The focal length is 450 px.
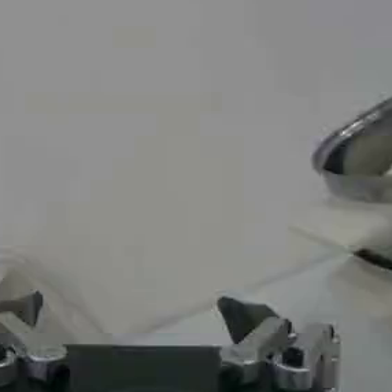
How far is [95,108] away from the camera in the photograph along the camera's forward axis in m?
0.672

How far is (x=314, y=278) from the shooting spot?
0.694m

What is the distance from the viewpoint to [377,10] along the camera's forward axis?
25.50 inches

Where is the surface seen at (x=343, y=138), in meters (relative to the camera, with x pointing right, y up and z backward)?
(0.141, 0.056, -0.477)

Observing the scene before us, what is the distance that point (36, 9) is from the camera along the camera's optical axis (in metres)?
0.636

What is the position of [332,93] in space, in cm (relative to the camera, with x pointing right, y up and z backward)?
(18.5, 14.3, -67.5)

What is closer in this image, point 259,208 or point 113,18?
point 113,18

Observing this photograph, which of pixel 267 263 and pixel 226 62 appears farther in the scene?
pixel 267 263

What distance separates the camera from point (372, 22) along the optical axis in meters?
0.652

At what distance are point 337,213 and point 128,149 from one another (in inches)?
15.53

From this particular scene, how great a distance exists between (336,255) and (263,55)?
0.315 m

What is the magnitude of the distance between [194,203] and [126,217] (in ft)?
0.354

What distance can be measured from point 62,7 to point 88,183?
0.873 feet

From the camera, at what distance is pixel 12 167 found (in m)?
0.690

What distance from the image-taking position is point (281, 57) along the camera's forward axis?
66.1 cm

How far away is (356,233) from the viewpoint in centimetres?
32.6

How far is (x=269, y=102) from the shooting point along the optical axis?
2.219 feet

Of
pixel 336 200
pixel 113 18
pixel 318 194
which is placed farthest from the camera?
pixel 318 194

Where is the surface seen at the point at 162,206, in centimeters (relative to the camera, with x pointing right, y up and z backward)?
(-5.5, -1.6, -71.2)

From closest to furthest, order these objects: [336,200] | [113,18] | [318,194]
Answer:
1. [336,200]
2. [113,18]
3. [318,194]

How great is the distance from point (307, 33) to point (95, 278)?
0.488m

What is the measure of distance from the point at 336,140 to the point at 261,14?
265mm

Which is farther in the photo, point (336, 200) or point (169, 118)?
point (169, 118)
